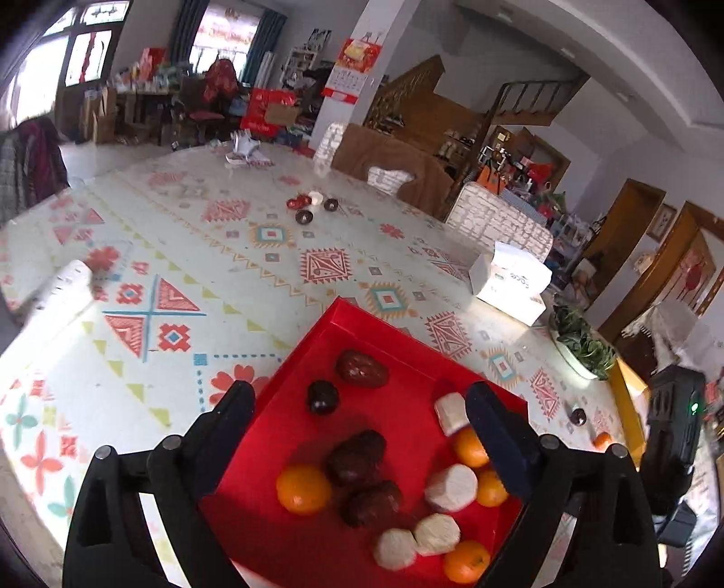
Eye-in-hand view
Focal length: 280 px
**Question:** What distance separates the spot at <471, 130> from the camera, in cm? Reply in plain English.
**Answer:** Around 323.6 cm.

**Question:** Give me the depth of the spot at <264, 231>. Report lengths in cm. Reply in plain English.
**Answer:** Estimated at 36.7 cm.

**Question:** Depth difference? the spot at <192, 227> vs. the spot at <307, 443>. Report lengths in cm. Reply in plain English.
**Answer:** By about 13.3 cm.

